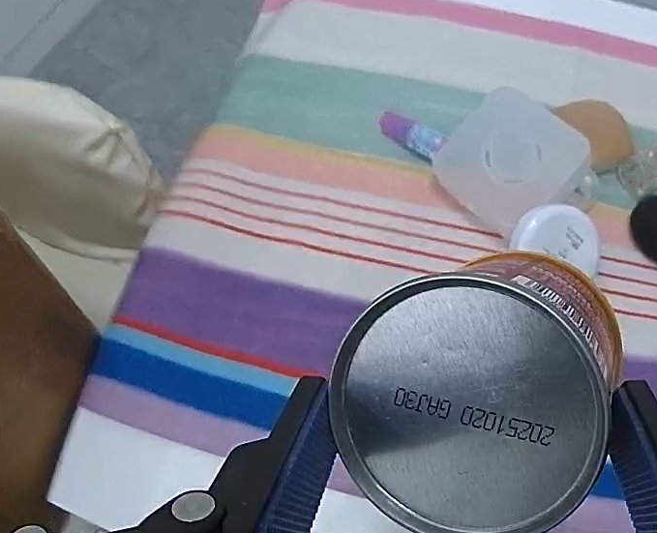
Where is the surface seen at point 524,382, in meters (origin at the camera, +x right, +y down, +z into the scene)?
(0.035, 0.022, 0.103)

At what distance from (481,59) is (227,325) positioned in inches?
11.33

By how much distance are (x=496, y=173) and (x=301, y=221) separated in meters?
0.13

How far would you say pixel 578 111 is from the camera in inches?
15.33

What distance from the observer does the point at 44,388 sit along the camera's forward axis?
12.06 inches

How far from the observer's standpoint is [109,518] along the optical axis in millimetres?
299

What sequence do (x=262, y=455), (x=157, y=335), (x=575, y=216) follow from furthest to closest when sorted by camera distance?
1. (x=157, y=335)
2. (x=575, y=216)
3. (x=262, y=455)

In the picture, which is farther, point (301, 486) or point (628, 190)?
point (628, 190)

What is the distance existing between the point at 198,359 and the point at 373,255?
0.12 m

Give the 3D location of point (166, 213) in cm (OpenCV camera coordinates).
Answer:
(-11.1, -3.5, 39.4)

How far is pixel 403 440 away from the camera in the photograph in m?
0.11

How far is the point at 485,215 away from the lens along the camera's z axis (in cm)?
34.9

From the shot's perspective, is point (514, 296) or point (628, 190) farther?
point (628, 190)

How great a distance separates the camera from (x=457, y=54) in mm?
452

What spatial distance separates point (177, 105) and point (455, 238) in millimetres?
888

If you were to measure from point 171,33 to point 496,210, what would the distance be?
1113mm

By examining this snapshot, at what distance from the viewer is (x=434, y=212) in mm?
376

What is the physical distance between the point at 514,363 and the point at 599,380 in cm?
1.6

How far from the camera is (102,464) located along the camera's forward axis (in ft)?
1.03

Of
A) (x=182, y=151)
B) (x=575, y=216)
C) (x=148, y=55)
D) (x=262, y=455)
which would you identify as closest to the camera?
(x=262, y=455)

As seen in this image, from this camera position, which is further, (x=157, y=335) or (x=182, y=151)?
(x=182, y=151)

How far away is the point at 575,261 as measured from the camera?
0.32 metres

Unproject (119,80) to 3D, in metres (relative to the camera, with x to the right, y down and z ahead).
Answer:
(-0.461, -0.380, 1.172)
